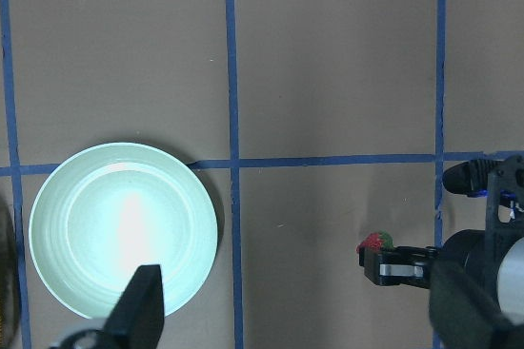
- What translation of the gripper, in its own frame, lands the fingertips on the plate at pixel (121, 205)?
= Left: 6.9 inches, down: 2.9 inches, forward: 12.6 inches
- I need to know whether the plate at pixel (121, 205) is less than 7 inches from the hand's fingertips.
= No
